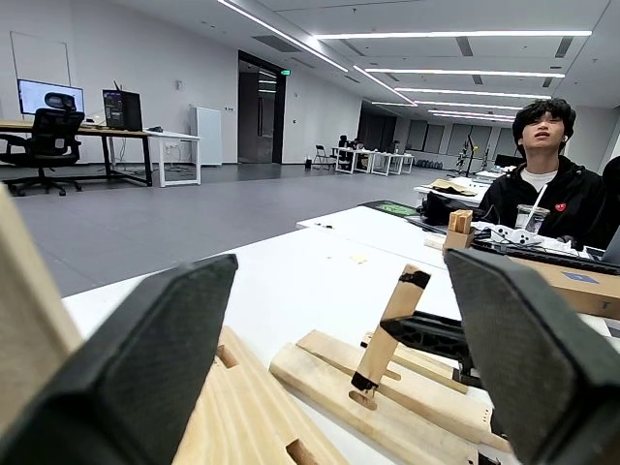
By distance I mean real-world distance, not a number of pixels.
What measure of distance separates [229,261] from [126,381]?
0.146ft

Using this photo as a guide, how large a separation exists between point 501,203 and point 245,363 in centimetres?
116.5

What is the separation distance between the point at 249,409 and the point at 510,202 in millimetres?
1198

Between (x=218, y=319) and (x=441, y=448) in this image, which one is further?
(x=441, y=448)

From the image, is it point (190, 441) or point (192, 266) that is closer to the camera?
point (192, 266)

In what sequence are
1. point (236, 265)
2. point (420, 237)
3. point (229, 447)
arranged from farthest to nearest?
point (420, 237), point (229, 447), point (236, 265)

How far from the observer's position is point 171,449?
0.063 metres

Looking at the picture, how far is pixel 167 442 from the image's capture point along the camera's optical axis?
0.062 meters

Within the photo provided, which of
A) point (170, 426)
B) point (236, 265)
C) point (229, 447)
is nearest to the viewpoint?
point (170, 426)

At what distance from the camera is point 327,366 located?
0.322 metres

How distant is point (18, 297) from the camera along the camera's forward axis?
0.270 ft

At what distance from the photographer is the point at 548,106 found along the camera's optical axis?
38.75 inches

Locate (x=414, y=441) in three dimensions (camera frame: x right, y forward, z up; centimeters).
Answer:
(7.7, 25.6, -16.9)

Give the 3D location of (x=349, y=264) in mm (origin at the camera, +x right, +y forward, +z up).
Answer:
(52, 651, -38)

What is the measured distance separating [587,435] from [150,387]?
0.077m

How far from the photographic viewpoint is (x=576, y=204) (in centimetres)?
101.9

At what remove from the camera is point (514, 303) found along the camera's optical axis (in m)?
0.063

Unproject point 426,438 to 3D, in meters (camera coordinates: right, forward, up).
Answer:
(0.089, 0.261, -0.170)

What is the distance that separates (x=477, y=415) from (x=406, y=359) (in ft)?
0.273

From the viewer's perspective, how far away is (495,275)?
0.069m

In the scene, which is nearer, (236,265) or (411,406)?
(236,265)

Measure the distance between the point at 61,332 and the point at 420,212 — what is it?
3.764 ft

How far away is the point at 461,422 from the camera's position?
27.2 centimetres
